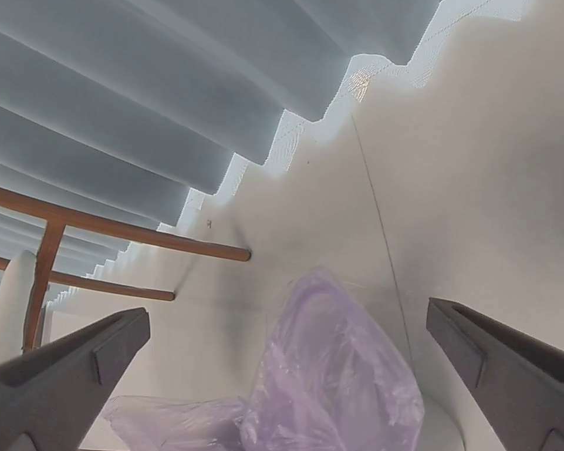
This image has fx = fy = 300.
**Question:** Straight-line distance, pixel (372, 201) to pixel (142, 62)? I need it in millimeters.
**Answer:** About 466 millimeters.

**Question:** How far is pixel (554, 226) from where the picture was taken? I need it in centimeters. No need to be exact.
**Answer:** 29 centimeters from the camera.

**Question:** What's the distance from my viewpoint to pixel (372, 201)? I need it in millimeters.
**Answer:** Looks like 480 millimeters.

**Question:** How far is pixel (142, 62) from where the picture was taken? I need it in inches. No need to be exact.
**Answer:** It's 18 inches away.

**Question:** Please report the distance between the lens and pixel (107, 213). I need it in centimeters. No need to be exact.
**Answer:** Around 90 centimeters.

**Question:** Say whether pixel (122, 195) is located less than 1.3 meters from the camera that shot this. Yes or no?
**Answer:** Yes

